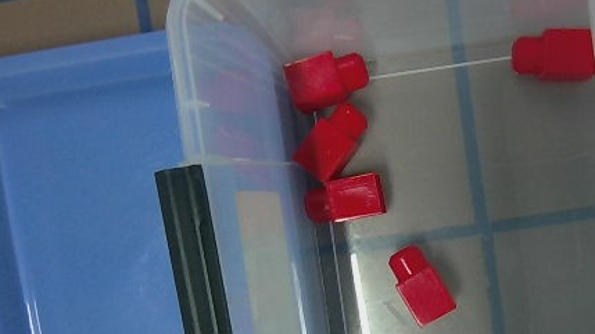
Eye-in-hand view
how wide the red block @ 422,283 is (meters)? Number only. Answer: 0.032
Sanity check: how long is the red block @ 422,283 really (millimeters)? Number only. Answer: 57
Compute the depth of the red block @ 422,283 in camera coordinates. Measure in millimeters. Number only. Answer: 470
